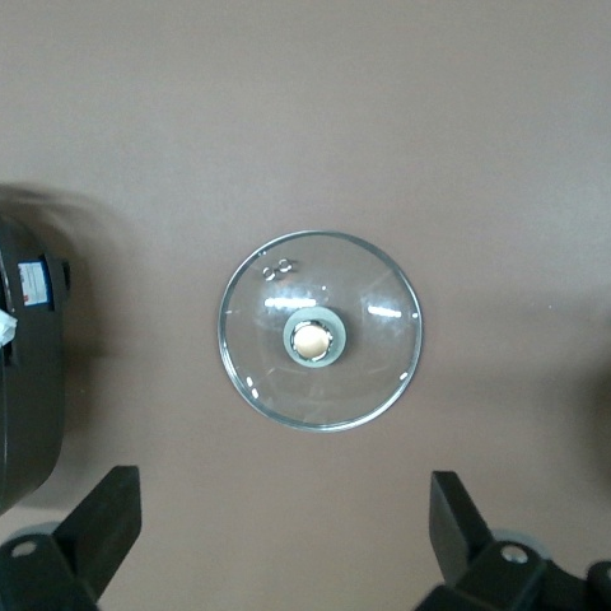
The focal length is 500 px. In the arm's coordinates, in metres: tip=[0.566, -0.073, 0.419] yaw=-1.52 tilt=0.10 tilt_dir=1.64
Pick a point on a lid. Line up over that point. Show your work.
Lid: pixel (320, 330)
Spot straight below the gripper: (342, 335)
Offset right in the picture ~ -0.024 m
Offset up in the picture ~ 0.008 m
Picture right, in the arm's axes = (cos(yaw), sin(yaw)) = (cos(-1.52), sin(-1.52)) = (0.051, -0.999)
Picture up, in the arm's axes = (-sin(yaw), cos(yaw)) = (0.999, 0.051)
Move = offset right * picture right + offset up * picture up = -0.024 * (0.051, -0.999) + 0.008 * (0.999, 0.051) = (0.007, 0.024) m
New position = tip + move = (0.566, -0.073) + (0.007, 0.024) = (0.573, -0.049) m
Length of the move = sqrt(0.007**2 + 0.024**2) = 0.025 m
Lined up before the move (within 0.02 m)? 0.025 >= 0.02, so no
